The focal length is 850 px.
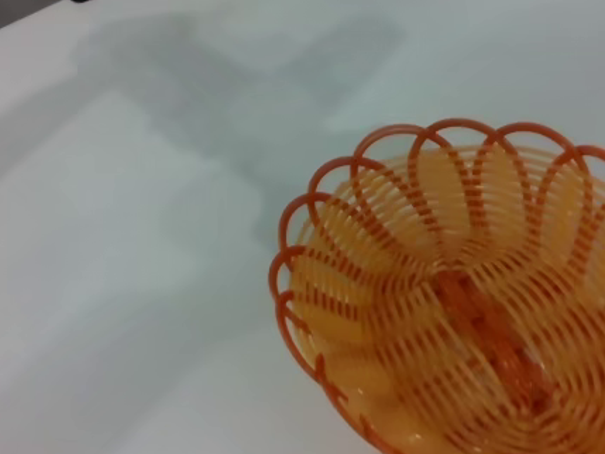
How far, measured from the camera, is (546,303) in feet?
1.027

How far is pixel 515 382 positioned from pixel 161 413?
0.500ft

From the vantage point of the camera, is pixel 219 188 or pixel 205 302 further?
pixel 219 188

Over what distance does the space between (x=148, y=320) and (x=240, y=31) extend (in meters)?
0.257

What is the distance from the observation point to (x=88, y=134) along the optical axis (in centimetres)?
54.5

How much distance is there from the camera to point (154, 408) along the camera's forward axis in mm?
365

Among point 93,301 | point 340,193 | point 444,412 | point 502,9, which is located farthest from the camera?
point 502,9

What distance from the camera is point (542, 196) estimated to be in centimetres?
33.1

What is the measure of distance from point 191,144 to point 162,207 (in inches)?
2.16

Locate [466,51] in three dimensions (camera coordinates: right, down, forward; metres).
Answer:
(0.096, -0.103, 0.502)

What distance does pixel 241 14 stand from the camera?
609 mm

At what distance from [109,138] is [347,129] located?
0.505 ft

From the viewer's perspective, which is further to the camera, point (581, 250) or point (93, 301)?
point (93, 301)

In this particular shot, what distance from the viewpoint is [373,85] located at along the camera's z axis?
502 mm

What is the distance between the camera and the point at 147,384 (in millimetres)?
376

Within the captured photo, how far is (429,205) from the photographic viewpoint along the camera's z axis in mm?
356

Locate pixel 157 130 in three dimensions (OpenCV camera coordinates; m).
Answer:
(-0.087, -0.058, 0.528)

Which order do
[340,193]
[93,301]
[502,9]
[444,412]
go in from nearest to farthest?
[444,412], [340,193], [93,301], [502,9]

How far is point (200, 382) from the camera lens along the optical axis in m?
0.368

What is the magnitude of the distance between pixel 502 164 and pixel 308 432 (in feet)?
0.435

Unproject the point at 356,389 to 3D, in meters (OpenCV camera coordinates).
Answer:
(0.019, 0.057, 0.294)

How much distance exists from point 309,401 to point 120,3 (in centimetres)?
42.9

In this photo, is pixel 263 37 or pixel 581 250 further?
pixel 263 37
